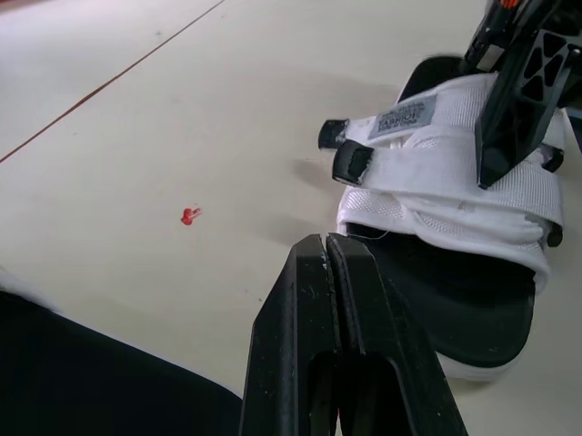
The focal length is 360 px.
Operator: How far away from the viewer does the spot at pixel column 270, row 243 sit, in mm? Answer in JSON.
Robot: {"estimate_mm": 192}
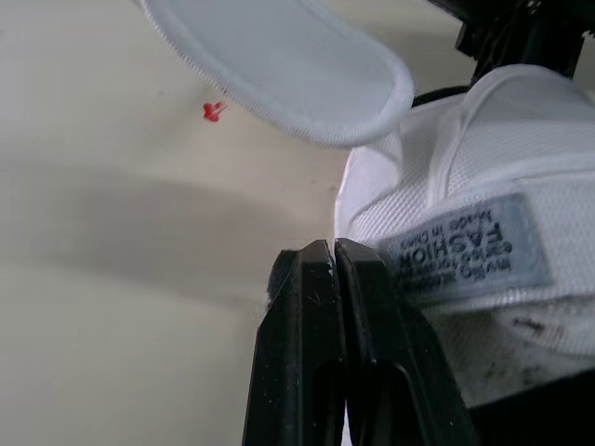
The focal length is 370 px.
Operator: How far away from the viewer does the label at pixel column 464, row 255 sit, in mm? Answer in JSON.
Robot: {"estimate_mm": 74}
